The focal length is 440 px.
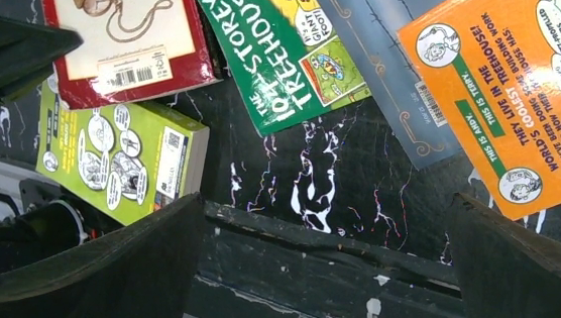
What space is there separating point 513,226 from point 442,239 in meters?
0.233

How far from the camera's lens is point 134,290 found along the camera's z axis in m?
0.101

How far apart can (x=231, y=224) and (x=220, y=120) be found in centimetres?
10.5

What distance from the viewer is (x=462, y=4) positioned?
0.694 ft

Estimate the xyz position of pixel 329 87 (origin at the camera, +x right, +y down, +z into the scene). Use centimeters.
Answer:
(3.5, -5.1, 30.9)

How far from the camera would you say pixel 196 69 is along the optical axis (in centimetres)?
35.8

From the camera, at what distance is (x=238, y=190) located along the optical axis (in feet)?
1.357

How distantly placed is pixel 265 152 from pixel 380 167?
0.343 ft

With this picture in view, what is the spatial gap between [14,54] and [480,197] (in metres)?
0.371

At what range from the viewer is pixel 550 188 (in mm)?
226

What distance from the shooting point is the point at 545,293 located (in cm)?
7.8

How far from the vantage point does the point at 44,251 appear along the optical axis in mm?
490

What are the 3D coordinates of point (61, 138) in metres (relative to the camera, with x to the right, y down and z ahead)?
(-0.229, -0.022, 0.486)

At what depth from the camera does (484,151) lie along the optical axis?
233 millimetres

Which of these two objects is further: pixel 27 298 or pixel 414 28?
pixel 414 28

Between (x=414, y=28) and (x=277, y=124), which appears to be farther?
(x=277, y=124)

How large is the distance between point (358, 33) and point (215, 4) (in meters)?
0.129

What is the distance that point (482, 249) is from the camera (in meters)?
0.110

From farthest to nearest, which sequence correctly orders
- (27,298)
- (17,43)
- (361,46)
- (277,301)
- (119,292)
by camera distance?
(277,301), (17,43), (361,46), (119,292), (27,298)

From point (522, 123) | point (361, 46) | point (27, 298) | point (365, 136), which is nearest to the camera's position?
point (27, 298)

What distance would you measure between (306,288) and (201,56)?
22.6 cm

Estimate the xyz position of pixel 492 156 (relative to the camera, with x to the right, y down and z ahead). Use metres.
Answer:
(0.119, -0.001, 0.232)

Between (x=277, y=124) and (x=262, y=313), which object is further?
(x=262, y=313)
